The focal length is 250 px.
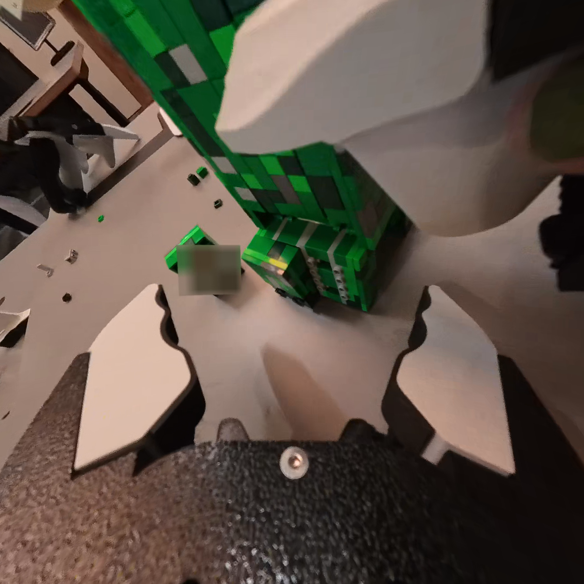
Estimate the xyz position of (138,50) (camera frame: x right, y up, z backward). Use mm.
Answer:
(-41, 65, -66)

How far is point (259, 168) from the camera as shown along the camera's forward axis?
0.091 metres

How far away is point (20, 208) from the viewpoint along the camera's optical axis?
1.737 metres

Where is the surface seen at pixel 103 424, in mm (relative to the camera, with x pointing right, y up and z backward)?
(-46, -32, -59)

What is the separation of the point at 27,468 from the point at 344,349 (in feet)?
0.413

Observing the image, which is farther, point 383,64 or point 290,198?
point 290,198

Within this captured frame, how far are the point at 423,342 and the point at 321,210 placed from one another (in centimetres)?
6.1

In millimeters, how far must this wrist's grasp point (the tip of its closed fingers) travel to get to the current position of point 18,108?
2072

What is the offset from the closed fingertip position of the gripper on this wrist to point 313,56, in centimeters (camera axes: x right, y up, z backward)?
(0.2, 2.2, 11.2)

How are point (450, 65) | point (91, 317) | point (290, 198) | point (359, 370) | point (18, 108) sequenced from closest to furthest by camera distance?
point (450, 65)
point (290, 198)
point (359, 370)
point (91, 317)
point (18, 108)

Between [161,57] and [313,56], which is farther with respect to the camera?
[161,57]

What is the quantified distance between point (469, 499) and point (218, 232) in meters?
0.235

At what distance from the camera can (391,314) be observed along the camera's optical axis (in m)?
0.140

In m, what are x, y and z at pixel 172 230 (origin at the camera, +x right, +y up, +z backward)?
(-0.130, 0.067, -0.267)

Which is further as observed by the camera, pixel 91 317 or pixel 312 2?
pixel 91 317

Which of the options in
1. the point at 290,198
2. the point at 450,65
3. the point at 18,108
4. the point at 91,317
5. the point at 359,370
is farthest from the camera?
the point at 18,108

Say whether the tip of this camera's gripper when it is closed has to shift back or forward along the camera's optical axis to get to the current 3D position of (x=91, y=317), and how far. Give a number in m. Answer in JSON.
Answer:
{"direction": "forward", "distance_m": 0.117}

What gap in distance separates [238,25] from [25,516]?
0.339ft

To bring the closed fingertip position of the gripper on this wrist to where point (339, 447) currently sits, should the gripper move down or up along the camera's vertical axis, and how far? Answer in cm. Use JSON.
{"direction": "down", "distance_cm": 4.2}

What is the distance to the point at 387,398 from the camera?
7.3cm

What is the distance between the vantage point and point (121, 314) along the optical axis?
95mm

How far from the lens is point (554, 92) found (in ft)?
0.108

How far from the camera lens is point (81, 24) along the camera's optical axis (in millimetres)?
1531

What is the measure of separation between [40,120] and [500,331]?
54.3 cm

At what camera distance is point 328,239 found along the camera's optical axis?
4.58 inches

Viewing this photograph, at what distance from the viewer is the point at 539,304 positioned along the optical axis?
4.54 inches

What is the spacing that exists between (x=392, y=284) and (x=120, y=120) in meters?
2.048
